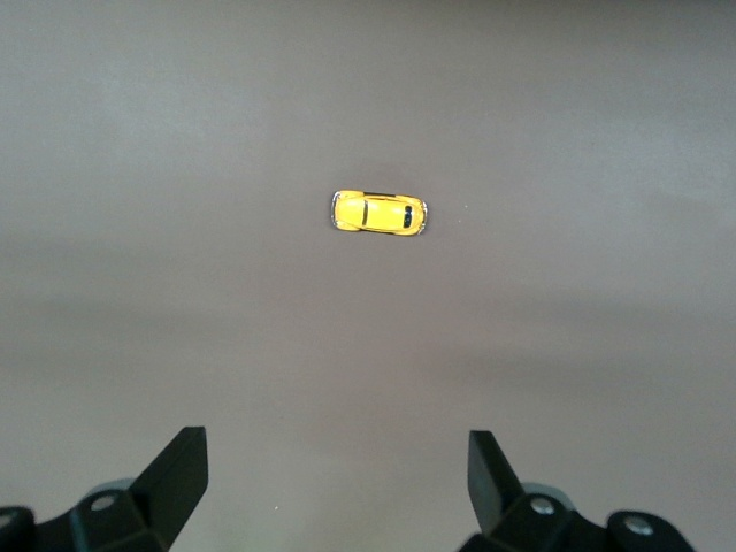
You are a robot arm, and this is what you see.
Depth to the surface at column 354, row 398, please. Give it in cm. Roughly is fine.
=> The depth is 59 centimetres.
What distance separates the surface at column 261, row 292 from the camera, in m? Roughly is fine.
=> About 0.57 metres from the camera.
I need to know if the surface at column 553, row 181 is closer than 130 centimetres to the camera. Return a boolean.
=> True
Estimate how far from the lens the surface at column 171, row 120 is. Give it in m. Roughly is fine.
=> About 0.53 metres from the camera.
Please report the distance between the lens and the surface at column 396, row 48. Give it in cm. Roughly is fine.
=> 51 centimetres or so.
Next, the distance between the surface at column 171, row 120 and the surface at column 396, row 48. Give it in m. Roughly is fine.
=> 0.28 metres or so.
